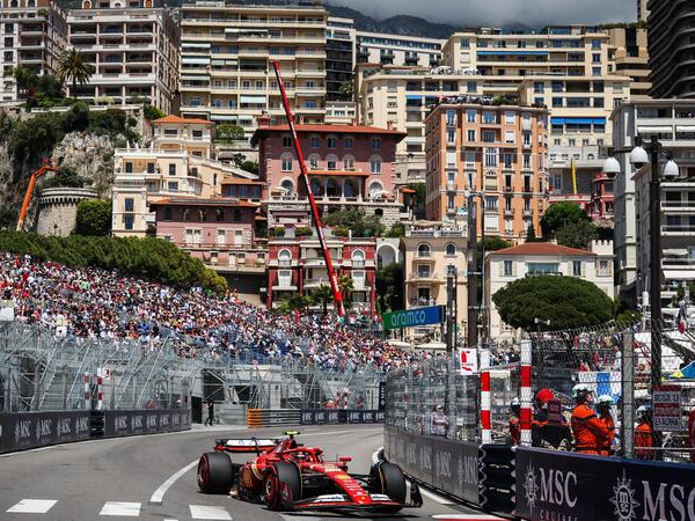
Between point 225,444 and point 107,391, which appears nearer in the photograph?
point 225,444

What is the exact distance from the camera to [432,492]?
21.5 meters

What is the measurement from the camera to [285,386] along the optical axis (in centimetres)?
5982

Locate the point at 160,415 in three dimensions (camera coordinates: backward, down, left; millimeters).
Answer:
(-45352, 5444, 6584)

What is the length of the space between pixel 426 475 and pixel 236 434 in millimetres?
23854

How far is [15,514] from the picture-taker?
14.8 meters

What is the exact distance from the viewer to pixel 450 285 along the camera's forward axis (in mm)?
46352

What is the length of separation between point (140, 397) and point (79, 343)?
26.8 ft

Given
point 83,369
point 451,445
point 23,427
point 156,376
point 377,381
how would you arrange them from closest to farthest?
point 451,445, point 23,427, point 83,369, point 156,376, point 377,381

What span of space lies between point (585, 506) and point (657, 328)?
222 centimetres

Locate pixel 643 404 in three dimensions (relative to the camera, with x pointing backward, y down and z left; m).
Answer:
(-14.74, 1.63, -3.35)

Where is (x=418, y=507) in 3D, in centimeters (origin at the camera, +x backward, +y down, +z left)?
(-1798, 343, -99)

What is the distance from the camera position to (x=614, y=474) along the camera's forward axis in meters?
13.0

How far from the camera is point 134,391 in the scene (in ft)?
138

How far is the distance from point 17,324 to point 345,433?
2119cm

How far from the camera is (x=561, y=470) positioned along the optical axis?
48.5 feet

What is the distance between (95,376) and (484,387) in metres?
21.2

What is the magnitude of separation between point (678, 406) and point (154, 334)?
162 feet

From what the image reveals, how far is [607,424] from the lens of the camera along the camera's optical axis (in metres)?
15.0

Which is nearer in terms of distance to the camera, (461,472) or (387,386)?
(461,472)

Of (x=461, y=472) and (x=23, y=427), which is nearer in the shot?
(x=461, y=472)

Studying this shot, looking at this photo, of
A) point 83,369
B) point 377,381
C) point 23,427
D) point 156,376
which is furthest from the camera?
point 377,381

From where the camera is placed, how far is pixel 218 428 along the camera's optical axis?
5324cm
